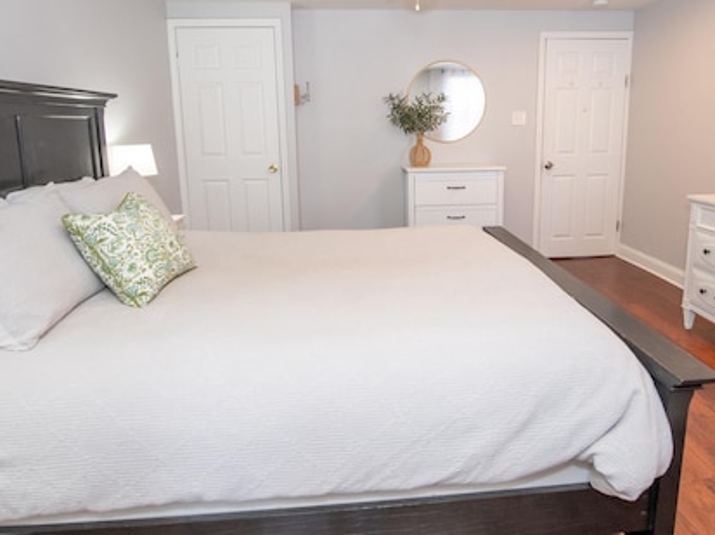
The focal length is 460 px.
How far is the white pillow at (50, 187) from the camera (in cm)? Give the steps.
Edges: (5, 198), (91, 177)
True span ≈ 31.6 cm
Span in pixels = √((91 − 5)² + (198 − 177)²) = 89 px
Depth = focal length × true span / span in pixels = 460 × 31.6 / 89 = 163.3 cm
